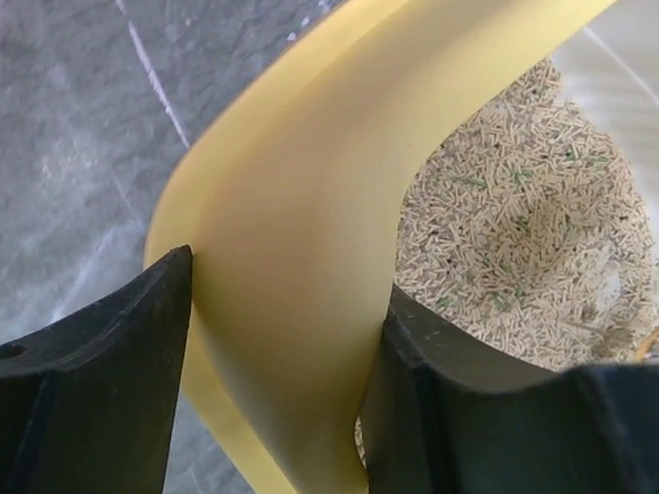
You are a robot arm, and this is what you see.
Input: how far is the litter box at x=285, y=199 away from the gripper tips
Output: 3.3 cm.
